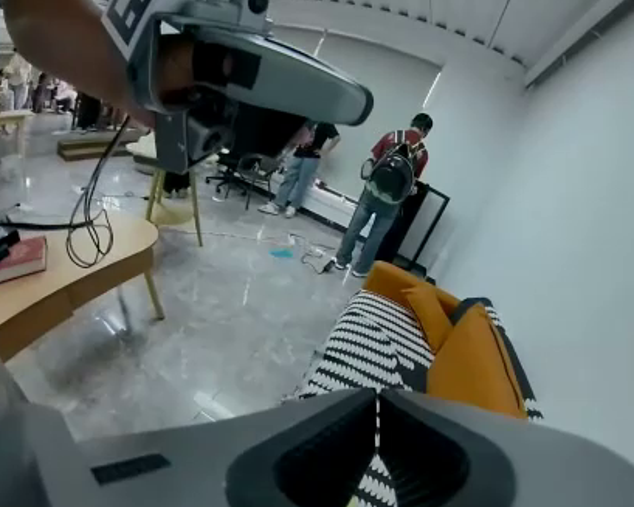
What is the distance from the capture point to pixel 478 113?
204.7 centimetres

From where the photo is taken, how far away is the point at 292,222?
3.093 metres

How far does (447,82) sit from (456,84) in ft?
0.360

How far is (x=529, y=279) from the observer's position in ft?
2.595

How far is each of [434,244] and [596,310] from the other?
2325 mm

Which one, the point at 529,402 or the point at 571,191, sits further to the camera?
the point at 571,191

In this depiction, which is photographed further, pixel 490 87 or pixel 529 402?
pixel 490 87

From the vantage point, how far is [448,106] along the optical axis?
2.202m

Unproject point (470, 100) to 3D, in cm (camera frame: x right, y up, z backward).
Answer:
(160.4, 184.0, -205.4)

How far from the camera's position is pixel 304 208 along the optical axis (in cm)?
350.3

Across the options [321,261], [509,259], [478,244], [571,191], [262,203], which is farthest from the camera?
[262,203]

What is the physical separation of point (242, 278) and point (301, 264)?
600 millimetres

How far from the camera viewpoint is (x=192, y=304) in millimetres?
1346

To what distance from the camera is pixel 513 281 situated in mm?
929

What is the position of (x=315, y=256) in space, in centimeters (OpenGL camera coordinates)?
(-1.8, -3.0, -237.8)

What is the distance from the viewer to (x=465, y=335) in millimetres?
590

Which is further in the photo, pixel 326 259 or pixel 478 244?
pixel 326 259

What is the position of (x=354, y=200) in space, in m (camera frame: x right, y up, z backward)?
(0.493, 0.736, -3.185)

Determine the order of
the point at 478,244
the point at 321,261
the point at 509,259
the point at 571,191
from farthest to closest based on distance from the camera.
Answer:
1. the point at 321,261
2. the point at 478,244
3. the point at 509,259
4. the point at 571,191

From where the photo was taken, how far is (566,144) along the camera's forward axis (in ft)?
2.697

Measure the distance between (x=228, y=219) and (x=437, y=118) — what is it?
2605 millimetres

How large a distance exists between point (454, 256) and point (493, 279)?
1.204 m

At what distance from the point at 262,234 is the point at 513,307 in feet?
7.457
